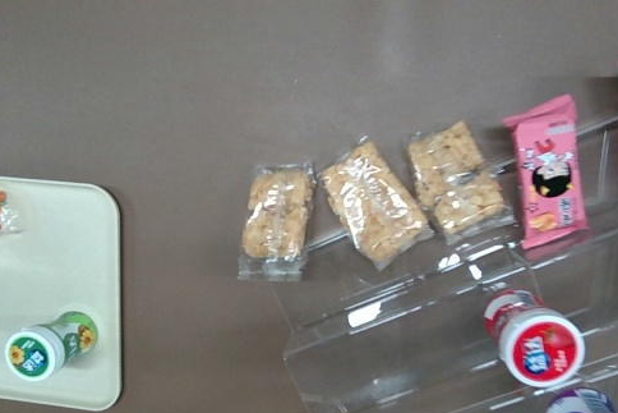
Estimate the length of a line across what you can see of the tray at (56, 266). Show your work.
True size ≈ 26.9 cm
Edge pixels: (15, 178), (15, 399)
Apparent size = 399 - 178 = 221 px
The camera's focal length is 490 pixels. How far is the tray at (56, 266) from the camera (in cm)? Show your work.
Distance from the camera = focal length · true size / apparent size = 490 · 26.9 / 221 = 59.6 cm
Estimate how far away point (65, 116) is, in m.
0.528
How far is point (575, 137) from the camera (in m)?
0.413
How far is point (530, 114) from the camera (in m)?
0.422
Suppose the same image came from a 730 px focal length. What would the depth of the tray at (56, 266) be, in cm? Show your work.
Distance from the camera = focal length · true size / apparent size = 730 · 26.9 / 221 = 88.9 cm
